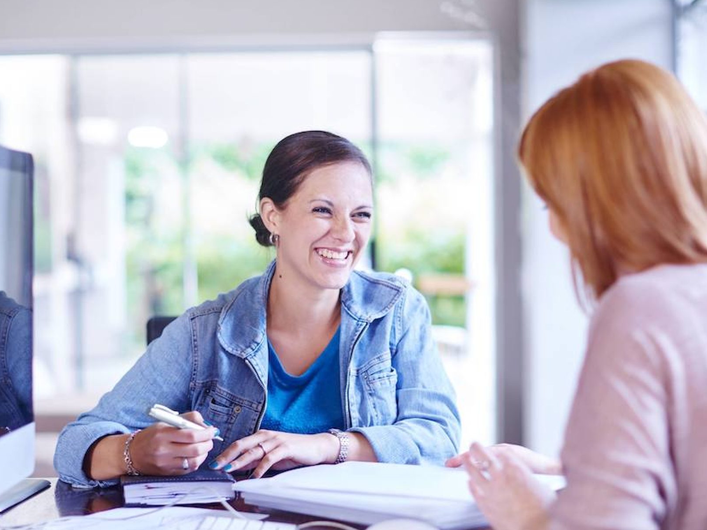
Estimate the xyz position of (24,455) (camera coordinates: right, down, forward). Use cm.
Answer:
(-43, 25, 107)

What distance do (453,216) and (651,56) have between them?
190cm

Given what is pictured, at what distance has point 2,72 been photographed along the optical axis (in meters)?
4.86

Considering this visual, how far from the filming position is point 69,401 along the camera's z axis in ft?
14.0

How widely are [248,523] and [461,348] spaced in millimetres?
4830

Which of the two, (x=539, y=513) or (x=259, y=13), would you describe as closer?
(x=539, y=513)

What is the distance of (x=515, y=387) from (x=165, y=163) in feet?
8.29

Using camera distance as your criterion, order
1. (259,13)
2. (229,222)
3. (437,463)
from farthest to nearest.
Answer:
(229,222)
(259,13)
(437,463)

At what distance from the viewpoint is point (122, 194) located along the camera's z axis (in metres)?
5.20

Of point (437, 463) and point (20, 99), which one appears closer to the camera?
point (437, 463)

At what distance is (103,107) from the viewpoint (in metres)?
5.00

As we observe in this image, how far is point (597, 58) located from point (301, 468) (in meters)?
3.26

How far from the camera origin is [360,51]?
4418mm

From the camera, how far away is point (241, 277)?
5198 mm

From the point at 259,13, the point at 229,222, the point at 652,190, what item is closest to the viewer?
the point at 652,190

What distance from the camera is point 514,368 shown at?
424 centimetres

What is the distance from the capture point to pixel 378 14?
4189 millimetres

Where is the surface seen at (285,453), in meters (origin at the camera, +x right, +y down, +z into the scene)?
(-0.11, 0.30, 1.29)

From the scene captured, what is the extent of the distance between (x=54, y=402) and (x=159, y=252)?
1260 millimetres

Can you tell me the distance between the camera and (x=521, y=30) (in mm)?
4073

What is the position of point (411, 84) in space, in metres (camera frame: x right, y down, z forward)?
(0.34, -1.05, 4.73)

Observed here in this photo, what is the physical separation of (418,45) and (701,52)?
141 centimetres
